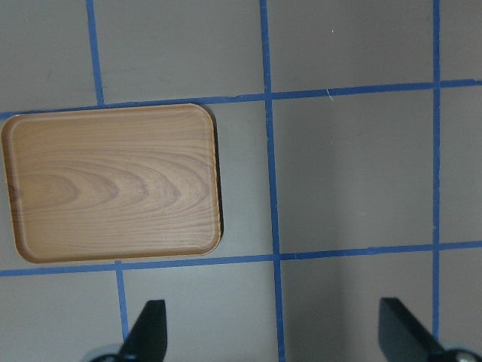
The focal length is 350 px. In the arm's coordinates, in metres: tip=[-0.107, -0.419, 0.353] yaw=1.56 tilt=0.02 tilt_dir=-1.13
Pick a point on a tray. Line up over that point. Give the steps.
Tray: pixel (109, 184)
Spot straight below the gripper: (254, 193)
Offset right in the picture ≈ -0.214 m
Offset up in the picture ≈ 0.017 m
Picture right, in the arm's axes = (cos(yaw), sin(yaw)) = (cos(1.56), sin(1.56)) = (0.011, 1.000)
Picture up, in the arm's axes = (-sin(yaw), cos(yaw)) = (-1.000, 0.011)
Move = offset right × picture right + offset up × picture up = -0.214 × (0.011, 1.000) + 0.017 × (-1.000, 0.011) = (-0.019, -0.214) m
Goal = tip + move = (-0.107, -0.419) + (-0.019, -0.214) = (-0.126, -0.633) m
Distance to move = √((-0.019)² + (-0.214)²) = 0.215 m
Lined up before the move (within 0.02 m)? 0.215 ≥ 0.02, so no
